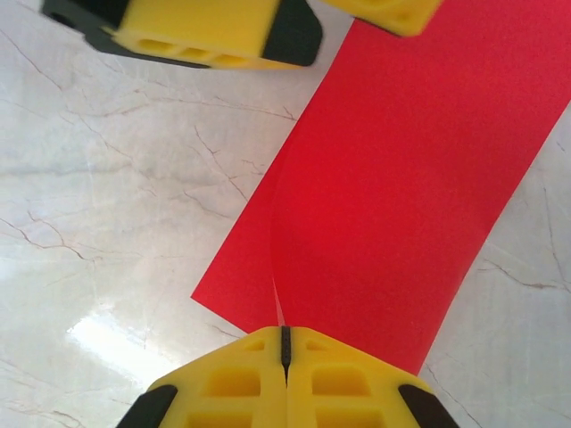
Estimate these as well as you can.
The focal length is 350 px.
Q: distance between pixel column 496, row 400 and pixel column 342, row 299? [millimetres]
About 73 mm.
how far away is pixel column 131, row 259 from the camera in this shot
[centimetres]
About 15.7 cm.
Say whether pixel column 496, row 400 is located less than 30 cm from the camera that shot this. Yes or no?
Yes.
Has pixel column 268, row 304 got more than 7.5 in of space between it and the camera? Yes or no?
No.
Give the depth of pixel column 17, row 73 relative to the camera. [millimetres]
About 174 mm.
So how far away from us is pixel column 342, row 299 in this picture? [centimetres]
About 14.6 cm.
